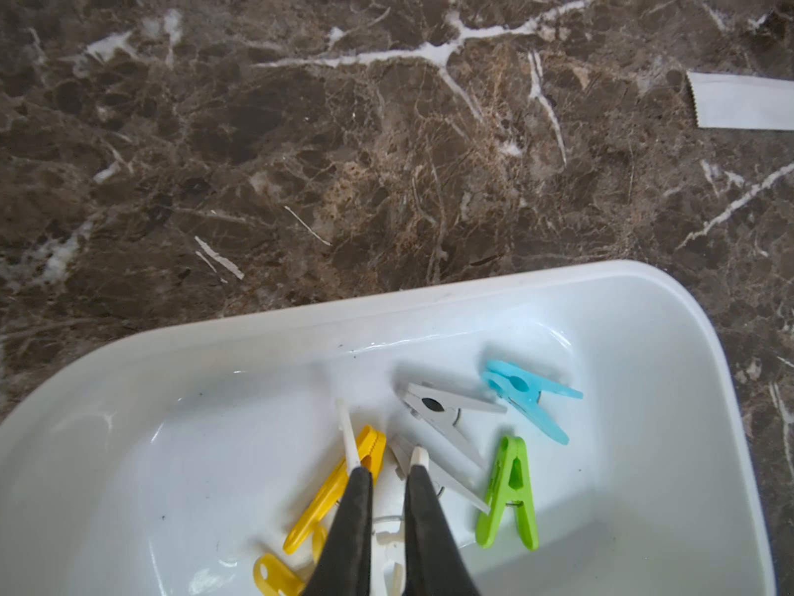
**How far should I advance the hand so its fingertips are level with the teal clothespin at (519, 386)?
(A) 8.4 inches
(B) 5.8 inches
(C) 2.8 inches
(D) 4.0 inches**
C

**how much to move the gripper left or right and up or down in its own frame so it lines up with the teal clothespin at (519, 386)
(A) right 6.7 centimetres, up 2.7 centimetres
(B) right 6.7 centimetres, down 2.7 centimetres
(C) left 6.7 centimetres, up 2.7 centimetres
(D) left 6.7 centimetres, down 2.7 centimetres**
B

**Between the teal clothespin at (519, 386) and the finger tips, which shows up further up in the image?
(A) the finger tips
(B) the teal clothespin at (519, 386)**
B

